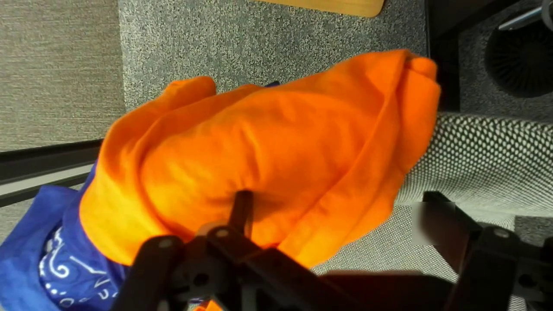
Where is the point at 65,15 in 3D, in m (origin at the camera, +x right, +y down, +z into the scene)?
(-0.686, -0.459, 1.027)

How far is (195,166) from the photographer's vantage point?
138 millimetres

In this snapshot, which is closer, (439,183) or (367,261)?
(439,183)

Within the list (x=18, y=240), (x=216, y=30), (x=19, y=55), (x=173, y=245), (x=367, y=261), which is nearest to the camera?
(x=173, y=245)

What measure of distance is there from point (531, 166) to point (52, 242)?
25.0 cm

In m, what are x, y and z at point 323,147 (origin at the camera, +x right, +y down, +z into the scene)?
(0.020, -0.004, 0.139)

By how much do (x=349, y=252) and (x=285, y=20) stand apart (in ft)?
2.281

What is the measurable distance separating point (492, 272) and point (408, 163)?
0.201ft

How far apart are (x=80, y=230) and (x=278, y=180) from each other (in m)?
0.103

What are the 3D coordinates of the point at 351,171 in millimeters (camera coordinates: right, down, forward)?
(31, 6, 135)

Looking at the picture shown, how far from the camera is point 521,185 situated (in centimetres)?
15.7

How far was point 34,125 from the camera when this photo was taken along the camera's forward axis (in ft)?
3.635

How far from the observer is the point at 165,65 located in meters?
1.000

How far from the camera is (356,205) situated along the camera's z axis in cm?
13.9

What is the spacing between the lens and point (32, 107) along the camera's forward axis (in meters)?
1.098

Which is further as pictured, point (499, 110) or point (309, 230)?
point (499, 110)

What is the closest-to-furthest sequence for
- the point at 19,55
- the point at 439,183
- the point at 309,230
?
the point at 309,230 → the point at 439,183 → the point at 19,55

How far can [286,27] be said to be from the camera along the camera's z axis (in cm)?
92.9

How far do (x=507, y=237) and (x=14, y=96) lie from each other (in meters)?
1.425

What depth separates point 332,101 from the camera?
140mm

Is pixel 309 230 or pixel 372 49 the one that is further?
pixel 372 49

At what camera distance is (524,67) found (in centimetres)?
80.6

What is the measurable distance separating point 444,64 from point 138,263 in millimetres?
892
